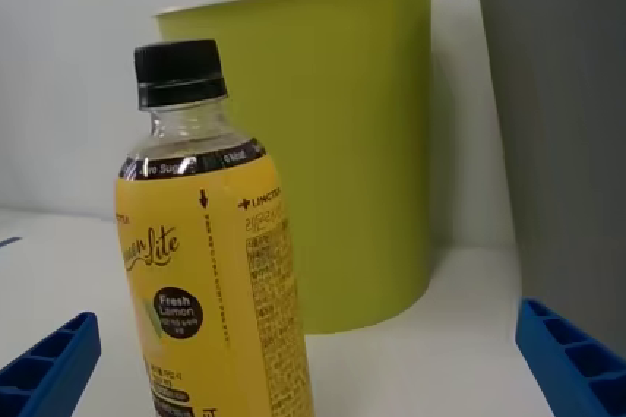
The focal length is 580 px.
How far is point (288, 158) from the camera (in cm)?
36.4
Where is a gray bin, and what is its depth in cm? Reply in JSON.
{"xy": [582, 139], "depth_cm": 27.6}
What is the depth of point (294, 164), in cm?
36.5
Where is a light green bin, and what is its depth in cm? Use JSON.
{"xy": [335, 139], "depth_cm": 36.0}
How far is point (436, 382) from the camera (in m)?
0.329
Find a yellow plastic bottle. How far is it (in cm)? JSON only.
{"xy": [221, 331], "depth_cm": 19.8}
